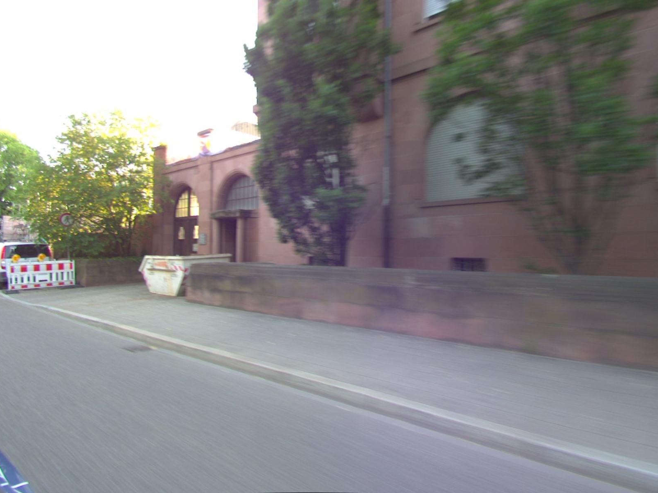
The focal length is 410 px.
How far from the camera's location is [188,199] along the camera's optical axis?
17.9 m

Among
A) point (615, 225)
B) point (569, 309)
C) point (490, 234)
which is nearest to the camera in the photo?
point (569, 309)

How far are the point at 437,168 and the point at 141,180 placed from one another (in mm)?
13412

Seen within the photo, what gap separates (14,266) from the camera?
1572cm

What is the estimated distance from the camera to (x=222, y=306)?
10245mm

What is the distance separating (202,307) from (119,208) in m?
7.74

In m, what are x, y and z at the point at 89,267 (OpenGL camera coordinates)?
(-9.76, -0.83, -16.31)

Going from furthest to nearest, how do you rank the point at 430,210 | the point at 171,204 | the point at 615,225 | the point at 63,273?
the point at 171,204 > the point at 63,273 > the point at 430,210 > the point at 615,225

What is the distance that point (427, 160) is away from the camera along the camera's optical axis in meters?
10.3

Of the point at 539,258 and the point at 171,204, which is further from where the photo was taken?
the point at 171,204

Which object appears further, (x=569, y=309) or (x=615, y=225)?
(x=615, y=225)

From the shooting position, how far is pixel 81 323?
9.40 meters

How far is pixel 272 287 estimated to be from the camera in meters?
9.17

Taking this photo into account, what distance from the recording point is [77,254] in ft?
53.3

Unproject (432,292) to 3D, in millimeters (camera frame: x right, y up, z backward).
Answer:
(1677, -725, -6751)

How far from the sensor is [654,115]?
4.87m

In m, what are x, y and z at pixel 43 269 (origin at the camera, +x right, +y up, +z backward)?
(-10.92, -0.86, -15.24)

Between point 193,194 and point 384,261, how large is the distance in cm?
1057

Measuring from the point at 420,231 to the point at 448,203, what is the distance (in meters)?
0.92

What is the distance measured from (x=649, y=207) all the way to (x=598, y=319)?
3361 millimetres

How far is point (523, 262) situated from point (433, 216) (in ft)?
7.29

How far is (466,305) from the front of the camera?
6.40 meters

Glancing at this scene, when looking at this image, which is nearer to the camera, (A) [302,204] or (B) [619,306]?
(B) [619,306]
